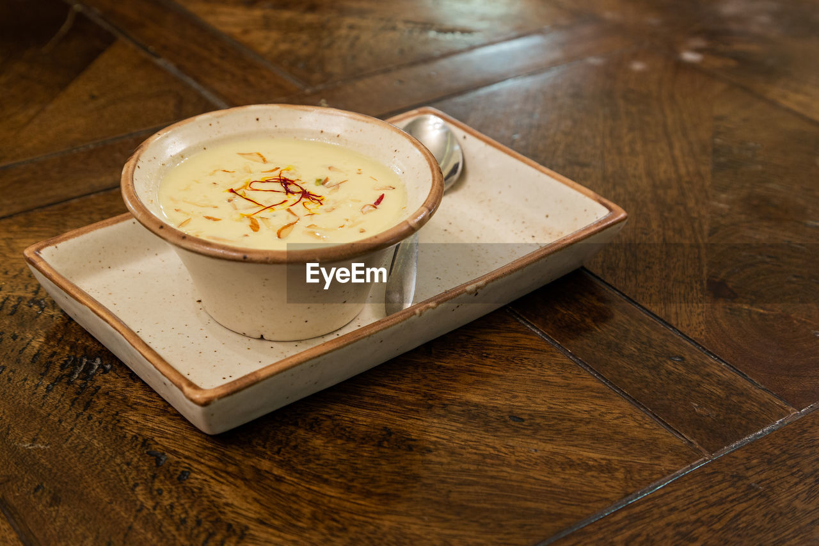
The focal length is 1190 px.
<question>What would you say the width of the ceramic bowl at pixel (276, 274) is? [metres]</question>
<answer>Best guess: 0.089 m.</answer>
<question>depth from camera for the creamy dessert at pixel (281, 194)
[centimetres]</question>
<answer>Around 37.6 cm.</answer>
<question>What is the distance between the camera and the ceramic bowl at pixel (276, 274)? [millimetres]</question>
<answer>341 mm, roughly.</answer>
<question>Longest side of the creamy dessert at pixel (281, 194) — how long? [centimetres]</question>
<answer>About 7.8 cm, I think.</answer>
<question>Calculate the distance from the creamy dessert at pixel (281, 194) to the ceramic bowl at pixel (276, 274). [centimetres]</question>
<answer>Straight line: 4.3 cm.</answer>
